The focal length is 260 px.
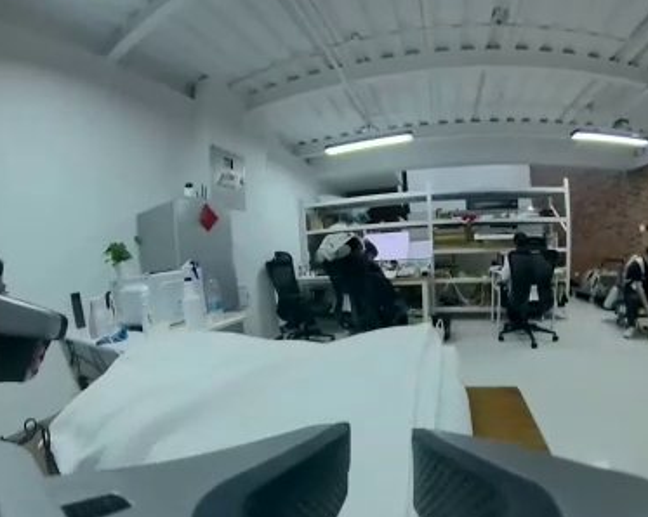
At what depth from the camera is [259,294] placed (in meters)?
2.927

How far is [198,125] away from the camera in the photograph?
2.393 meters

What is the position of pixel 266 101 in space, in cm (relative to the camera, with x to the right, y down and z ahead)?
(-66.6, -170.9, 275.7)

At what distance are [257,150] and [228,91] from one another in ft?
2.365

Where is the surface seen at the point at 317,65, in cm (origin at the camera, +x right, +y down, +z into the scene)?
(-14.1, -190.8, 238.1)

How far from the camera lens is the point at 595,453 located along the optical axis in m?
0.625

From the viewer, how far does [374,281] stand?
2.153 metres

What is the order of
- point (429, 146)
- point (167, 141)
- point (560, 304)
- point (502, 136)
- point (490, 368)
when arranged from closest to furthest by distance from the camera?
point (490, 368) → point (167, 141) → point (560, 304) → point (502, 136) → point (429, 146)

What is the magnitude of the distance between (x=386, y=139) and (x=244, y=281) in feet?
7.754

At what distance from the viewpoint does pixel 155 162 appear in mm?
2101

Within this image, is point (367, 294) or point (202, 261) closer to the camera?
point (202, 261)

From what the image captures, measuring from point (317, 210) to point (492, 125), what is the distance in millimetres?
2940

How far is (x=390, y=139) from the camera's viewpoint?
3.118m

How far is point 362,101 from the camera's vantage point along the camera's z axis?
307.9 centimetres

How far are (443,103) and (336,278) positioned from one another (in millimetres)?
2596

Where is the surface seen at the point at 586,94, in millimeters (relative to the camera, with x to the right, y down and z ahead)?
(2824, -2104, 1889)

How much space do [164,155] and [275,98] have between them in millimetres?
1280

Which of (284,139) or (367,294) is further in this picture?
(284,139)

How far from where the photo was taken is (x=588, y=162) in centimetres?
278.9

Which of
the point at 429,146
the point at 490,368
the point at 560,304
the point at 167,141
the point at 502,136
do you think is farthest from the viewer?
the point at 429,146

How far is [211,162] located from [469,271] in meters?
3.480

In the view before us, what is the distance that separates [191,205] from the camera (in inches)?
71.98

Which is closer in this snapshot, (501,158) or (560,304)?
(560,304)
